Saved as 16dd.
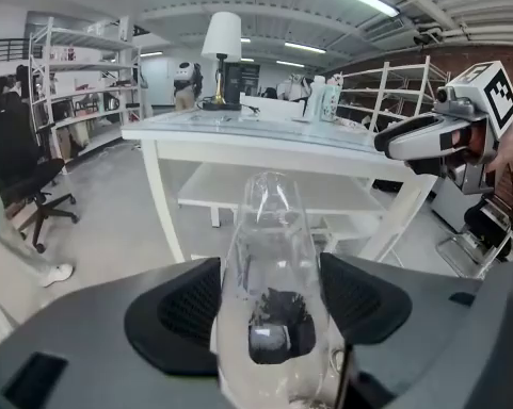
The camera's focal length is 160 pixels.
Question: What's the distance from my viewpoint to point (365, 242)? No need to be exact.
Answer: Approximately 110 cm.

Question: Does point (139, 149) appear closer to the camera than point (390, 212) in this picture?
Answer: No.

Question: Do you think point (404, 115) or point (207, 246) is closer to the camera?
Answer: Point (207, 246).

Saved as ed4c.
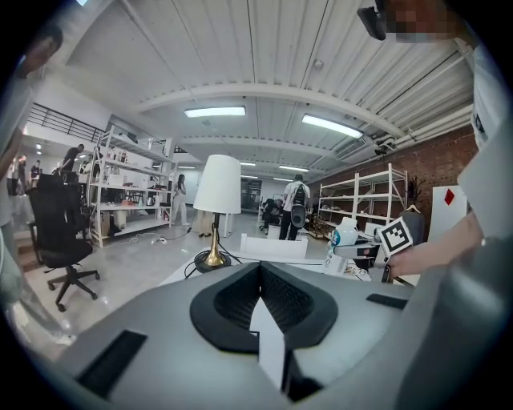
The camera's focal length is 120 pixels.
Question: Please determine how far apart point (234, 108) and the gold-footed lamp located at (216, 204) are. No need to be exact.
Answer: Approximately 212 cm.

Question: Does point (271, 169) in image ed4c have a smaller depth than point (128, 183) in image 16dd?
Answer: No.

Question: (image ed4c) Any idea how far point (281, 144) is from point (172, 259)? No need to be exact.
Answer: Approximately 387 cm.

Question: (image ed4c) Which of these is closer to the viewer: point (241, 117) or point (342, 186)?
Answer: Point (241, 117).

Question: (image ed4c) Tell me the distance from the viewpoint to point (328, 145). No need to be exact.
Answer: Approximately 312 cm.

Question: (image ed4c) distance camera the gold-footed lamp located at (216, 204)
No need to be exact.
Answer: Approximately 33 cm.

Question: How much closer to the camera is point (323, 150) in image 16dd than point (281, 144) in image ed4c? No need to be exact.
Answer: 319 cm.

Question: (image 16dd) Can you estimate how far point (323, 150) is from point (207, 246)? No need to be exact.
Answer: Approximately 93 cm.

